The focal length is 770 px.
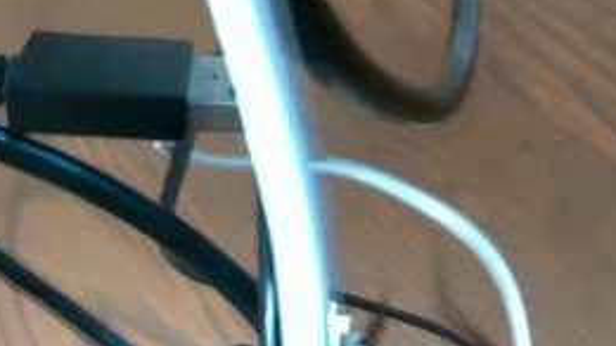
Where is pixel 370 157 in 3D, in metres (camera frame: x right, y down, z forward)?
(0.030, -0.008, 0.376)

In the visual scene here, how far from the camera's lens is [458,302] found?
32.6 centimetres

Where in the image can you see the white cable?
(240, 31)

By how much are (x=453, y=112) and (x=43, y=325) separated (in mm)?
236

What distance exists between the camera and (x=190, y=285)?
1.245 feet

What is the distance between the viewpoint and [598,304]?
305 mm

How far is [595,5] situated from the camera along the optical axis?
0.371 m

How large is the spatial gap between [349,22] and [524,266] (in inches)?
6.76

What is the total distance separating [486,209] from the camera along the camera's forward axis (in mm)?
341

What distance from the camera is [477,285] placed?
0.326 metres

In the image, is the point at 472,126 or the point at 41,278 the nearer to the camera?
the point at 472,126

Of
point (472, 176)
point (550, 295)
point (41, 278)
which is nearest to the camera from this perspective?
point (550, 295)

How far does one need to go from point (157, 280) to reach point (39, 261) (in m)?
0.081

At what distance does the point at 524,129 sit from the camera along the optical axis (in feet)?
1.159

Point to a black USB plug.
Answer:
(124, 81)

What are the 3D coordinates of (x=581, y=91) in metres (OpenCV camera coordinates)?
(0.124, -0.037, 0.352)

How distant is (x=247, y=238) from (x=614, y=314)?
0.554ft

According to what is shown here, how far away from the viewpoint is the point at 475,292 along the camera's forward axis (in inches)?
12.81

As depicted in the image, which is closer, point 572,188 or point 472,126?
point 572,188
